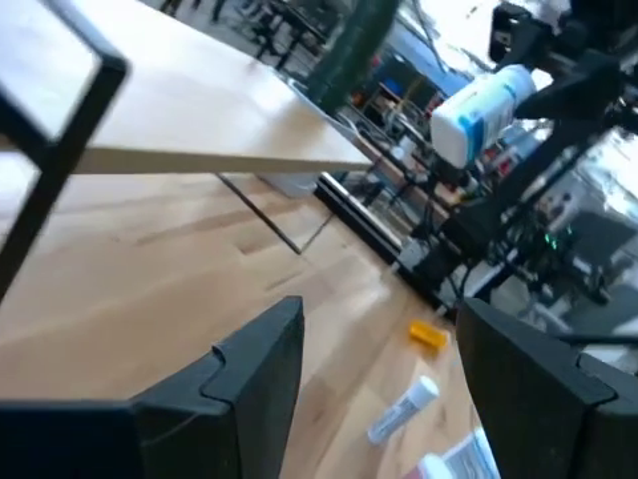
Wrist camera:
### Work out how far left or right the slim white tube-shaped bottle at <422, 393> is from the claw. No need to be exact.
For the slim white tube-shaped bottle at <422, 393>: 5 cm to the right.

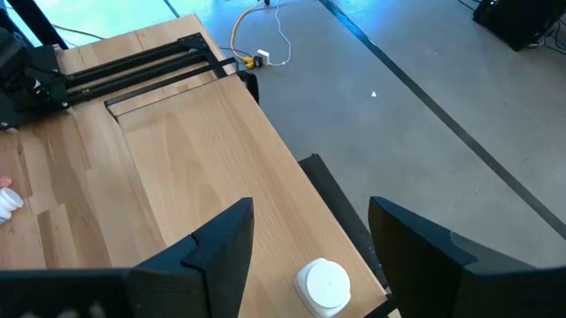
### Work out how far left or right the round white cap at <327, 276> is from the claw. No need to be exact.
For the round white cap at <327, 276>: 2 cm to the right.

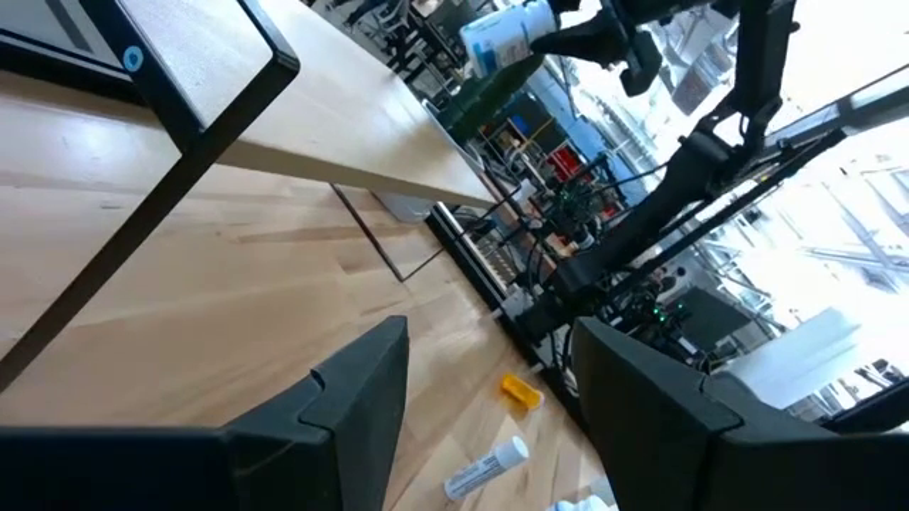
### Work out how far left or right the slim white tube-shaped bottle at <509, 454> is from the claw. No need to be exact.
For the slim white tube-shaped bottle at <509, 454>: 3 cm to the right.

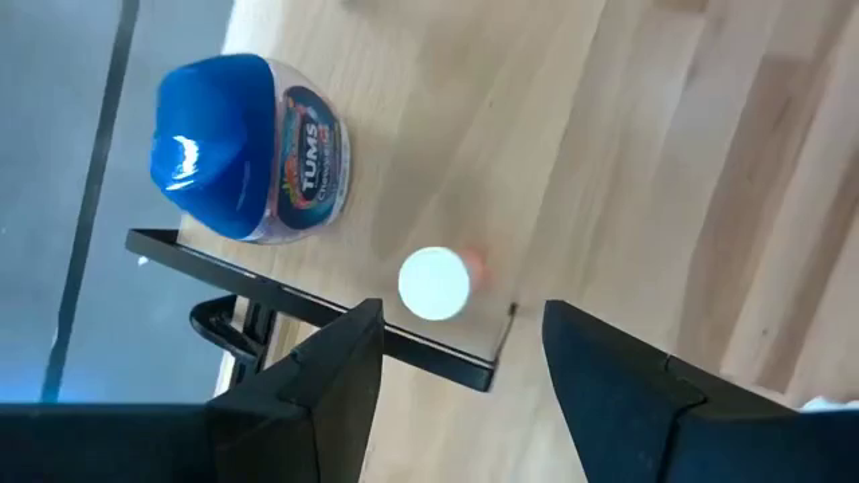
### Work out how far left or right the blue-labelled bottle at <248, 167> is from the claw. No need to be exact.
For the blue-labelled bottle at <248, 167>: 7 cm to the left.

